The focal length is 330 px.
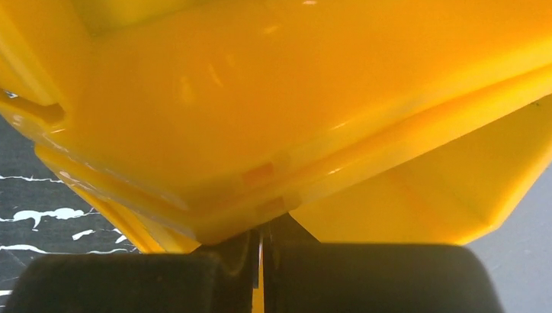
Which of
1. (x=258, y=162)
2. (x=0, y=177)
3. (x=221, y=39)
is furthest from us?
(x=0, y=177)

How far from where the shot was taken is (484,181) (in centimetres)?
16.0

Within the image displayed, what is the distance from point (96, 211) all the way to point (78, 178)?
3.71 inches

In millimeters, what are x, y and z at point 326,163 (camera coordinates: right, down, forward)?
(12, 2, 77)

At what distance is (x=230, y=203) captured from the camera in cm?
7.3

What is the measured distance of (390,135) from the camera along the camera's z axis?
80 mm

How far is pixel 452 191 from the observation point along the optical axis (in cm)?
17.9

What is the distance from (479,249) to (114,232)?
1.059 ft

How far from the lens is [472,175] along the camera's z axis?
164 mm

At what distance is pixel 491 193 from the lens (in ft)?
0.52

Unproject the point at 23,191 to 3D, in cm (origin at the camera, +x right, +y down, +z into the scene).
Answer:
(-11.2, 1.6, 14.2)

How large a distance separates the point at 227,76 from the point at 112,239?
147mm

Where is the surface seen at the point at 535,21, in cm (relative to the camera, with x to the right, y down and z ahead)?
(6.5, -3.4, 8.4)

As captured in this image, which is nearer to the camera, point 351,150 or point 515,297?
point 351,150

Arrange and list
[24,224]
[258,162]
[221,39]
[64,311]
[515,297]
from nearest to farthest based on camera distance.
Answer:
1. [64,311]
2. [258,162]
3. [221,39]
4. [24,224]
5. [515,297]

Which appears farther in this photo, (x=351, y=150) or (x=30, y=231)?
(x=30, y=231)

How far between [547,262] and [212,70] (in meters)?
0.33

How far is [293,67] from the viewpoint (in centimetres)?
8.3

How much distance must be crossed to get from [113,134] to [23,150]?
83 mm

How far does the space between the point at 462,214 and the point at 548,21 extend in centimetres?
11.7

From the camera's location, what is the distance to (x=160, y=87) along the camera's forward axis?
8.4cm

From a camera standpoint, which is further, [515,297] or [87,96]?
[515,297]

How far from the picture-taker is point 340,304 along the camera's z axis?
0.03 meters
